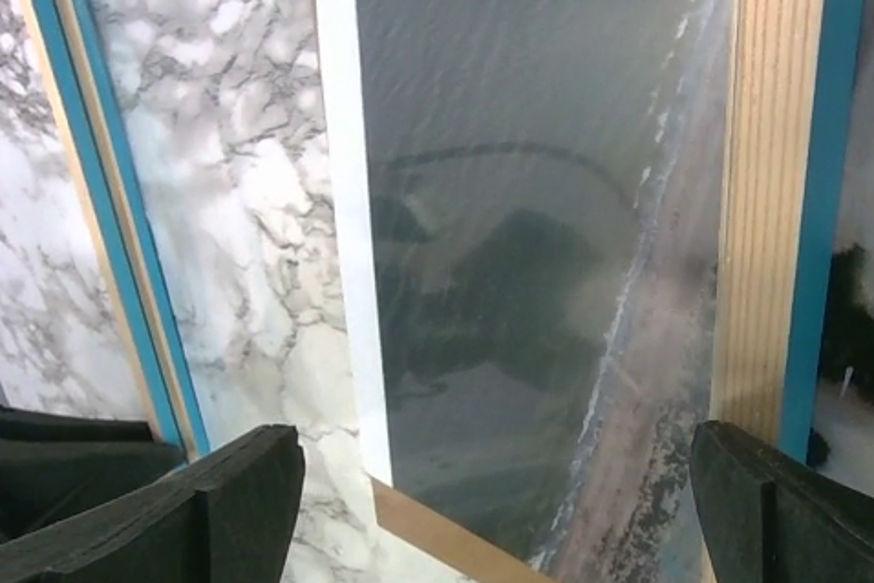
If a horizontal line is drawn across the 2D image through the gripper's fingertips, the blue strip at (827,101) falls above it.
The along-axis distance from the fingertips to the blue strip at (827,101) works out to 0.032 m.
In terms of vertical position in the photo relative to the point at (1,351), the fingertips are further down.
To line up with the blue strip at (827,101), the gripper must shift right.
